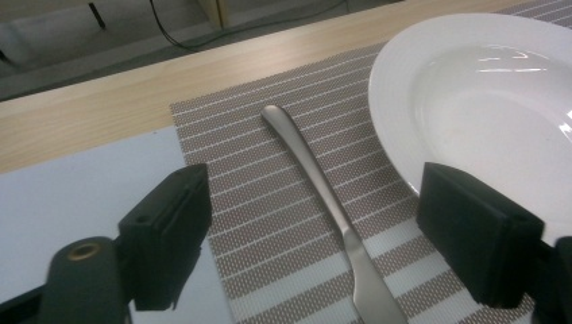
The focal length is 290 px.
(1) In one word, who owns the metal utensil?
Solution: I can't tell from the photo.
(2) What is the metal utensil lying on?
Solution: A striped placemat
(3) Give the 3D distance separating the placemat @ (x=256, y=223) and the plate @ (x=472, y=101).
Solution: I'd say 0.185m.
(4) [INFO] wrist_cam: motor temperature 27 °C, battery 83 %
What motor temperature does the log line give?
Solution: 27 °C
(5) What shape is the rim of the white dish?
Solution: Round
